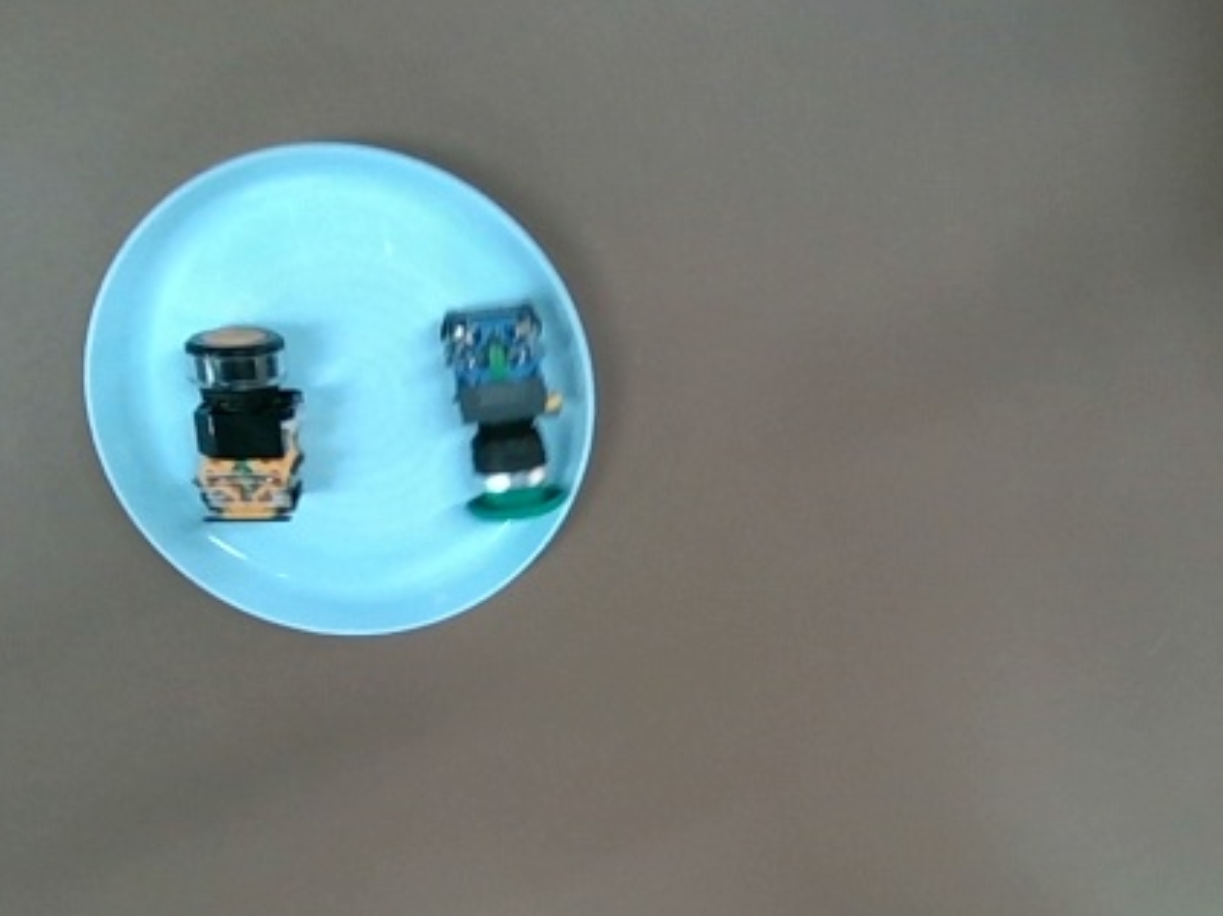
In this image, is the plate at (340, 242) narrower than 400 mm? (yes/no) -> Yes.
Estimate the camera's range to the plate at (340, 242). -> 40.9 cm.
